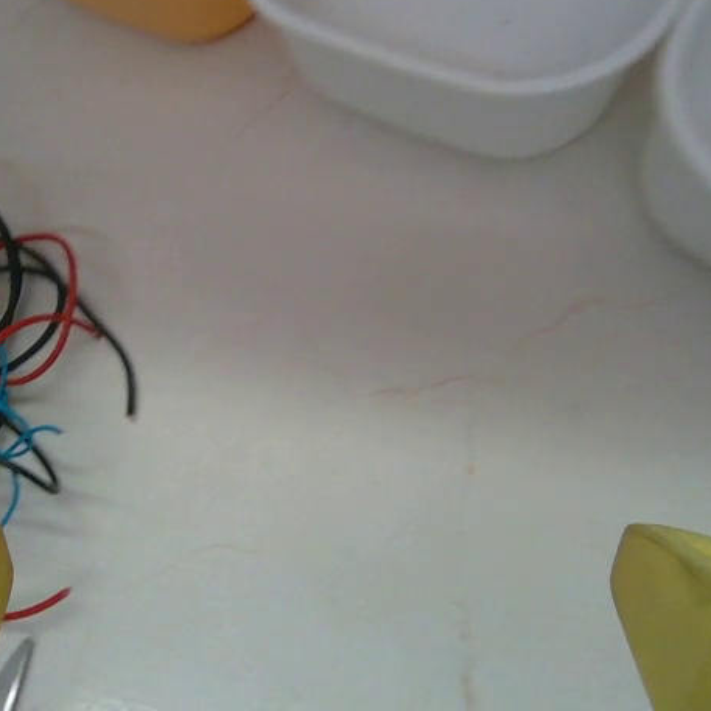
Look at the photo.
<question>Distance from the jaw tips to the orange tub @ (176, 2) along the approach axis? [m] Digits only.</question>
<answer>0.238</answer>
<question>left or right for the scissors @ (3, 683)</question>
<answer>left</answer>
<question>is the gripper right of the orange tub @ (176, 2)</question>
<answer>Yes.</answer>
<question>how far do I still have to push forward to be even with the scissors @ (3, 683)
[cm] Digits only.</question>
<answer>8.2</answer>
